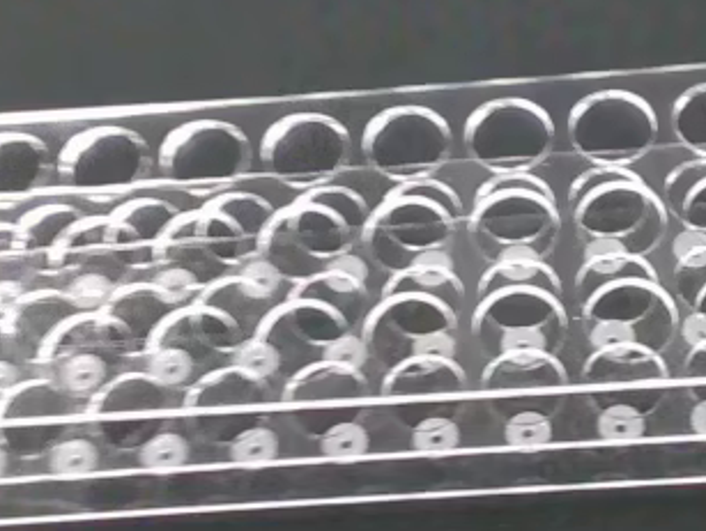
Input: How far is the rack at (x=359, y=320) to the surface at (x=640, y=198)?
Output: About 7.9cm.
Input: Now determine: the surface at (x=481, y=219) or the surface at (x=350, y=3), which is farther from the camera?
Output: The surface at (x=350, y=3).
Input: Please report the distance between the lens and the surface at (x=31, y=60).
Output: About 44.7cm.
